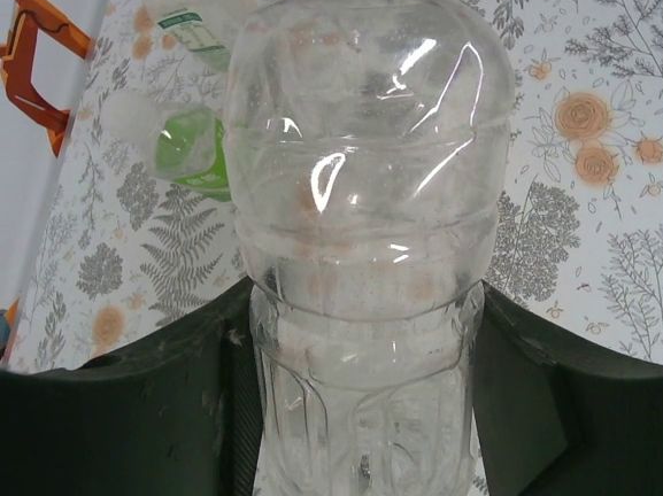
Which side edge of the image is the green-tinted plastic bottle at 190,152 not close to, right or left?
Answer: Right.
To move the white-and-green label at 198,36 toward the middle of the image, do I slide it right or left?
Answer: Right.
Does the right half of the photo contain more or less of the green-tinted plastic bottle at 190,152 than the left half?
Answer: Less.
